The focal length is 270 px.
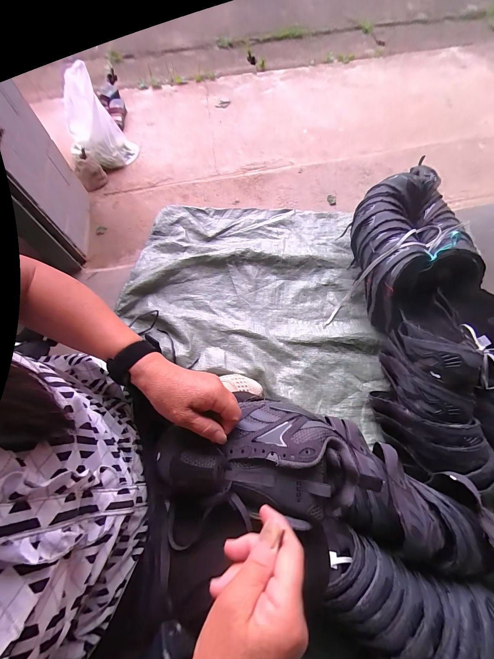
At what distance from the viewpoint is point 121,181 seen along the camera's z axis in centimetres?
107.6

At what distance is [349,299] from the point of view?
0.857 m

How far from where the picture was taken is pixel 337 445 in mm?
324

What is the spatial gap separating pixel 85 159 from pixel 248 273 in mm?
735

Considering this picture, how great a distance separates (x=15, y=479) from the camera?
0.608 ft

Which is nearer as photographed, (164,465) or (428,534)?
(164,465)

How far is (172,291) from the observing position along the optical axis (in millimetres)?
863

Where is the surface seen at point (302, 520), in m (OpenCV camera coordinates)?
(0.061, 0.210, 0.294)

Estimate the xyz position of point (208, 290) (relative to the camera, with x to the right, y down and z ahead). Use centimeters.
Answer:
(-12.5, -12.8, 87.1)

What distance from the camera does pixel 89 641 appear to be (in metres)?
0.265

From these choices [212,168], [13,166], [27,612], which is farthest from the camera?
[212,168]

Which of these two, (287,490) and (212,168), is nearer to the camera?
(287,490)

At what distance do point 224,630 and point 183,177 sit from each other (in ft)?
4.184

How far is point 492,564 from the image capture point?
52.2 cm

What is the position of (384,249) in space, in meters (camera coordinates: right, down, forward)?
(0.368, -0.216, 0.715)

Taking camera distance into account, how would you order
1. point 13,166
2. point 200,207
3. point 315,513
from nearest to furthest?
point 315,513 → point 13,166 → point 200,207

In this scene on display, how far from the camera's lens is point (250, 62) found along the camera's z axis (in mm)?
1241

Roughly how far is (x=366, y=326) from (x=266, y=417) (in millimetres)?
596

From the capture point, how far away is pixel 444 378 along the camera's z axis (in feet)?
1.894

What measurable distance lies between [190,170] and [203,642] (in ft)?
4.180

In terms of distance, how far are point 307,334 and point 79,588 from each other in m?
0.696

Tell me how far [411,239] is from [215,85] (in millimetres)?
1137

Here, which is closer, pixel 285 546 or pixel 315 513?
pixel 285 546
